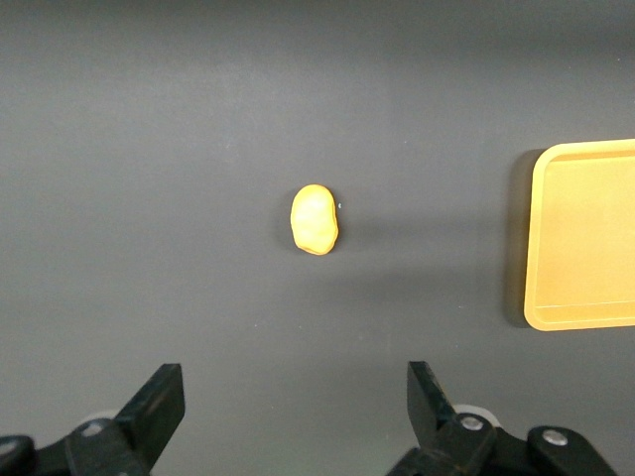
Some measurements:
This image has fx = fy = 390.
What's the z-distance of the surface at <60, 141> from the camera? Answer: approx. 51.6 cm
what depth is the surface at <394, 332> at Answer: approx. 58.4 cm
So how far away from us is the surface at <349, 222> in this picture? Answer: approx. 54.4 cm
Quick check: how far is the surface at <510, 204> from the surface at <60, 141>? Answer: approx. 62.5 cm
